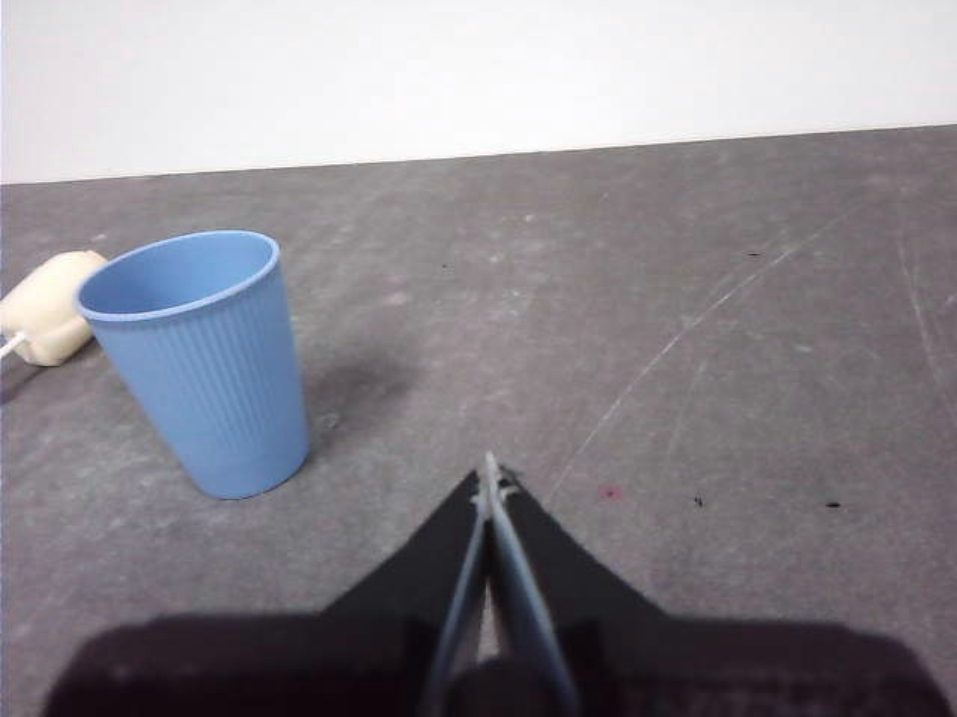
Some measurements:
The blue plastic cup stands 11 cm high.
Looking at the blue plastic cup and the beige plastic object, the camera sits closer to the blue plastic cup.
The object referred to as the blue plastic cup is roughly 12 cm long.
